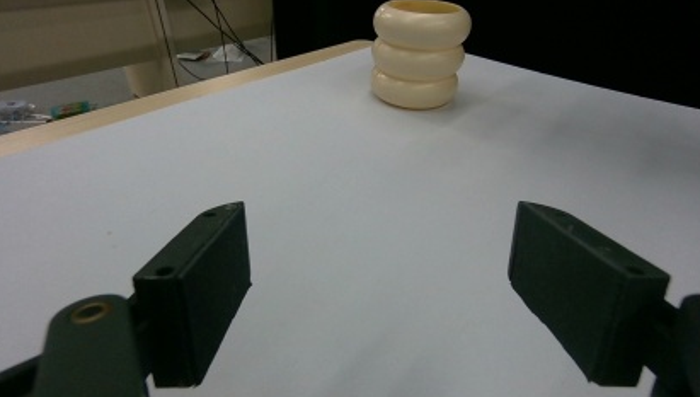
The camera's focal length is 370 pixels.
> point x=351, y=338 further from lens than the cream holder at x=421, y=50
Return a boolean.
False
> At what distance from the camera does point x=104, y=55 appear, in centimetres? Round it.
I'd say 143 cm.
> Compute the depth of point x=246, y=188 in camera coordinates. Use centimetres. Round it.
Around 29 cm.
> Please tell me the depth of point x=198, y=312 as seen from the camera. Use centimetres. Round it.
The camera is 7 cm from point x=198, y=312.
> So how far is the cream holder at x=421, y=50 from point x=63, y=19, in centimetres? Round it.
I get 149 cm.
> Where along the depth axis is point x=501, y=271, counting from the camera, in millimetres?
Depth: 237 mm.
